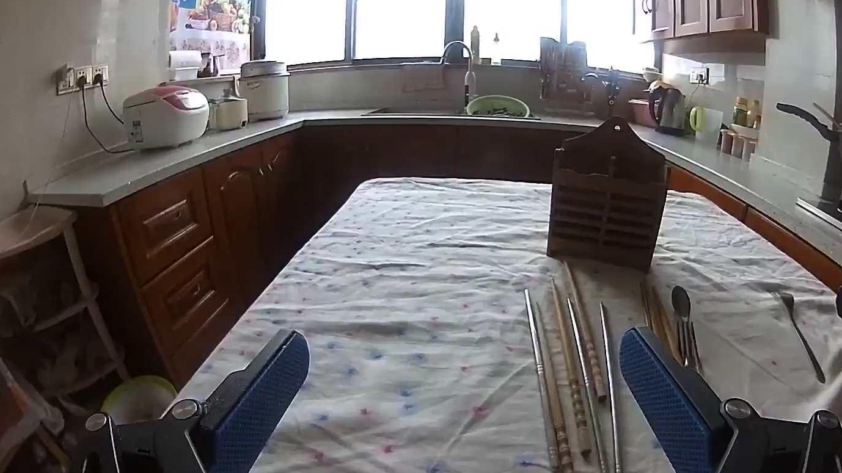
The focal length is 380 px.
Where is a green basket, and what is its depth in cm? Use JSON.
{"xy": [484, 105], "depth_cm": 182.7}
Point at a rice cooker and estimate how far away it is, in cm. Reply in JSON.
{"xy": [264, 83], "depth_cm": 153.5}
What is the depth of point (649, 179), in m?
0.455
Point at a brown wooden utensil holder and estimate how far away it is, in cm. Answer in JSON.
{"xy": [610, 180], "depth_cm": 42.4}
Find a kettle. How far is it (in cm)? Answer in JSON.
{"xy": [668, 105], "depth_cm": 150.9}
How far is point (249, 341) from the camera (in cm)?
29.5
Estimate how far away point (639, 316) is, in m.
0.352
